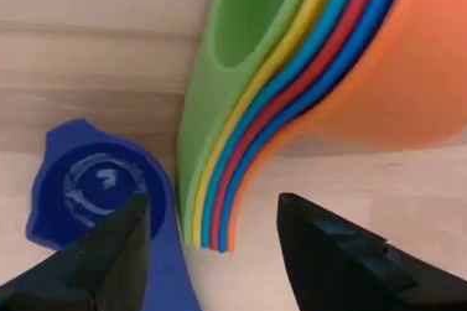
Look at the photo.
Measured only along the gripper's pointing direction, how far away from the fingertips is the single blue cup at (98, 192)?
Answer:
Around 50mm.
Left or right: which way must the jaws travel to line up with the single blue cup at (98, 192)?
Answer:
Left.
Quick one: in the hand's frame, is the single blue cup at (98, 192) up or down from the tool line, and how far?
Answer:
22mm down.
